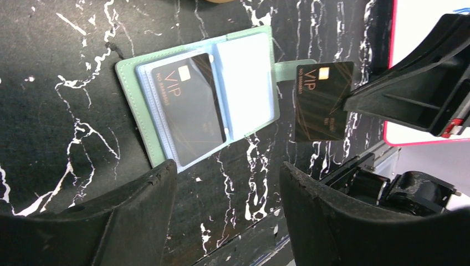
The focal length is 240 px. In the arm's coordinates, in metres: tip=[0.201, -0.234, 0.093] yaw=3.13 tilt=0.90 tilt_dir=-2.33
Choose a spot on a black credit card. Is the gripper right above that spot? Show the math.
Black credit card: pixel (183, 77)
Where the gripper would land: (175, 140)
Error right in the picture: about 0.009 m
Error up in the picture: about 0.050 m
Picture right, in the arm's axes = (cos(yaw), sin(yaw)) = (cos(3.13), sin(3.13)) = (-1.000, 0.012)
Picture up, in the arm's axes = (-sin(yaw), cos(yaw)) = (-0.012, -1.000)
Move = error right * picture right + error up * picture up = 0.009 * (-1.000, 0.012) + 0.050 * (-0.012, -1.000) = (-0.010, -0.050) m
New position = tip + move = (0.201, -0.234) + (-0.010, -0.050) = (0.191, -0.284) m
Distance to move = sqrt((-0.010)^2 + (-0.050)^2) = 0.051 m
Lined up (within 0.02 m)? 0.051 >= 0.02, so no
